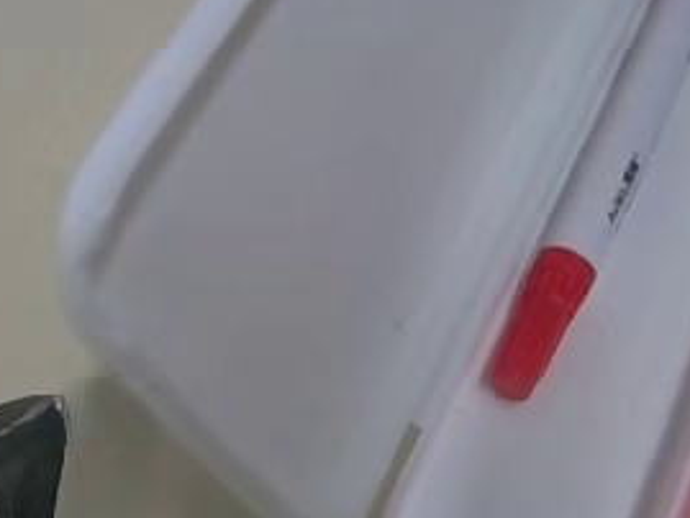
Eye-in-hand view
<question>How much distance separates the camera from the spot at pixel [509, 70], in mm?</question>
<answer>224 mm.</answer>
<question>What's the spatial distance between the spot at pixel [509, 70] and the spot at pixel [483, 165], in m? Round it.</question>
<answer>0.02 m.</answer>
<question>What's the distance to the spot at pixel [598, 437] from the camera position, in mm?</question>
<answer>206 mm.</answer>
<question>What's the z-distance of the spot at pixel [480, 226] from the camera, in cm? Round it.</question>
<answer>22 cm.</answer>
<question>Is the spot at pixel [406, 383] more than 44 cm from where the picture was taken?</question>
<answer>No.</answer>
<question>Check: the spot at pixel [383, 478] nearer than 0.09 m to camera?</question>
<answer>No.</answer>
